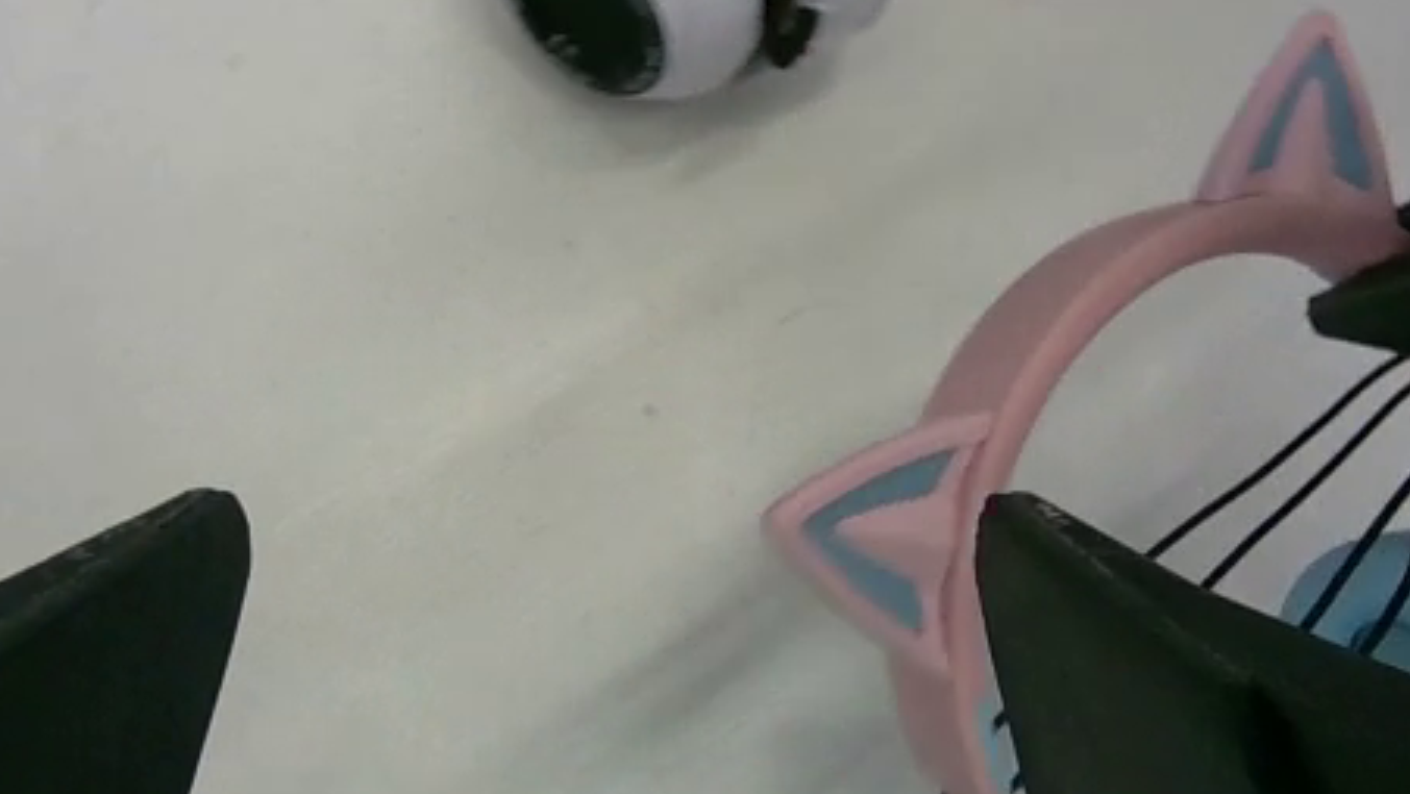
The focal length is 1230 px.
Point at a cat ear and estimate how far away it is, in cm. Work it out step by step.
Pixel: (1305, 139)
Endpoints: (1295, 195), (1301, 20)
Size in pixels = sqrt((1301 - 1295)^2 + (195 - 20)^2) = 175 px
True size: about 3.9 cm
Distance from the camera = focal length * true size / size in pixels = 1230 * 3.9 / 175 = 27.4 cm
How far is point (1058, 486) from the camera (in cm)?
44.3
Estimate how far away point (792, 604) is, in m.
0.41
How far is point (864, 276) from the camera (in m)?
0.45
